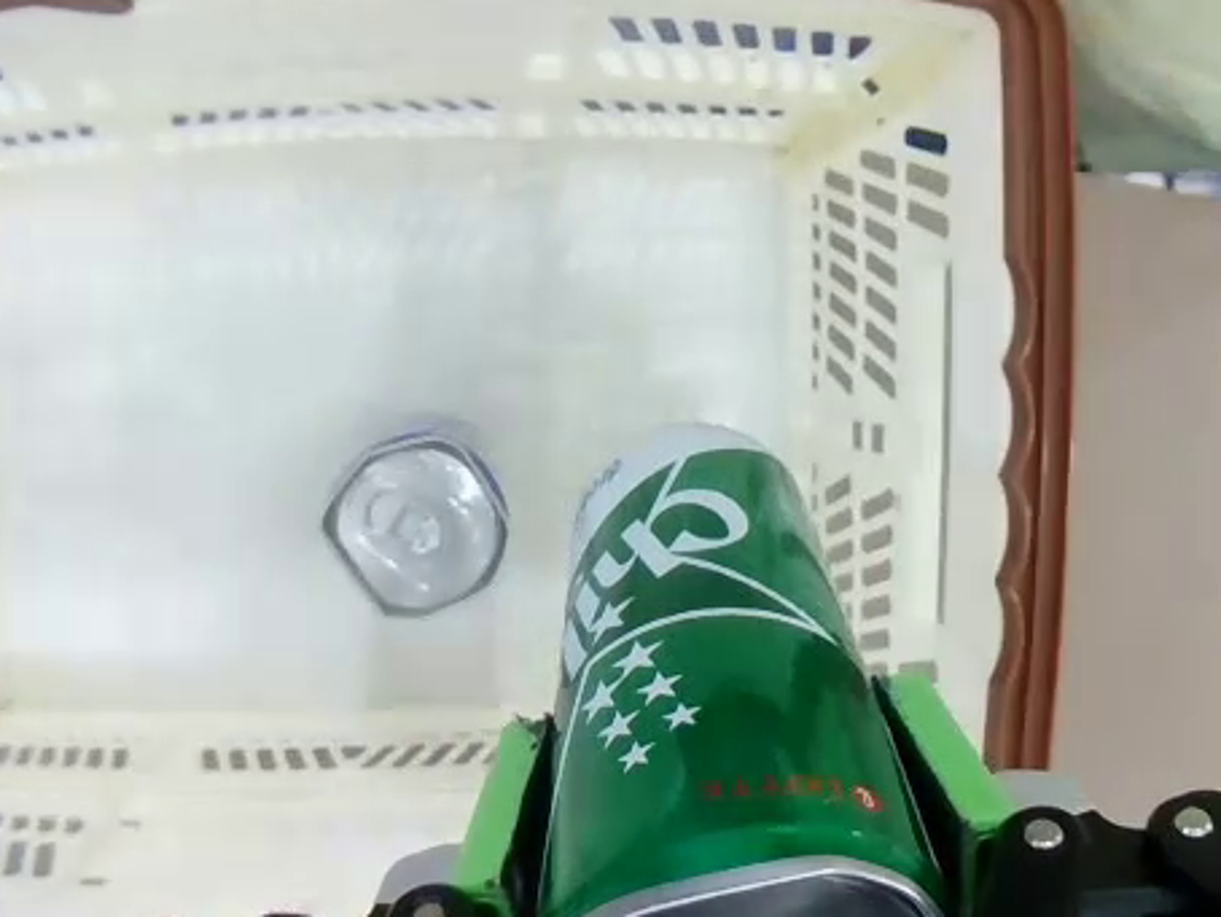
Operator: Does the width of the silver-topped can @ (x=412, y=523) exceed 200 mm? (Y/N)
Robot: N
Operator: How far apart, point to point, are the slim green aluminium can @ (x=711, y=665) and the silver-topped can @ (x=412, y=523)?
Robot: 280 mm
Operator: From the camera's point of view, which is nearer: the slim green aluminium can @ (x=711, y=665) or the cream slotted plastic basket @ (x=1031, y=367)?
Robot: the slim green aluminium can
